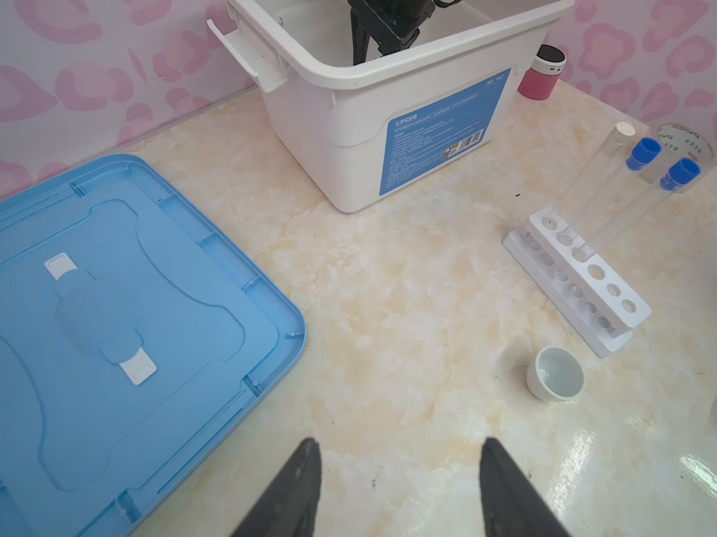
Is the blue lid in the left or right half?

right

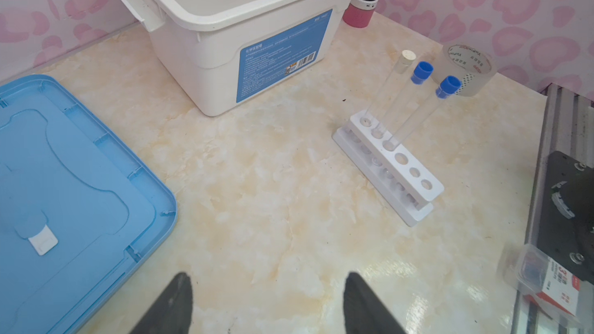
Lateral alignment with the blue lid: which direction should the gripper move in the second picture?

left

